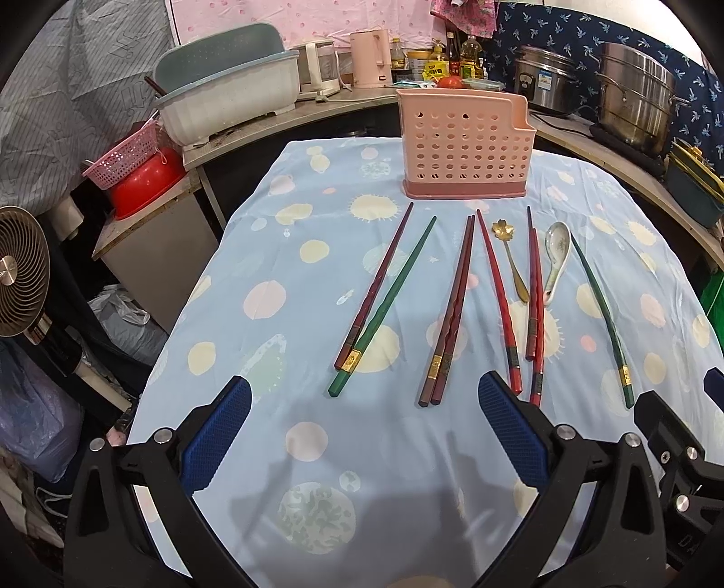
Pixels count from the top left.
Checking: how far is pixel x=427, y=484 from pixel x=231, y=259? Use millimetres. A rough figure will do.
That's roughly 307 mm.

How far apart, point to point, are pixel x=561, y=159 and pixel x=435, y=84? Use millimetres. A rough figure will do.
About 670 mm, straight-line.

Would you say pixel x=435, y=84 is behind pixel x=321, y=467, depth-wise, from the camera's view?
yes

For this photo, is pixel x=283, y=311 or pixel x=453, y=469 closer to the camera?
Closer: pixel x=453, y=469

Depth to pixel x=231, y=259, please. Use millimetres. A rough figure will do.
The depth is 310 mm.

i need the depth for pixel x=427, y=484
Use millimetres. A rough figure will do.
Somewhere near 142 mm.

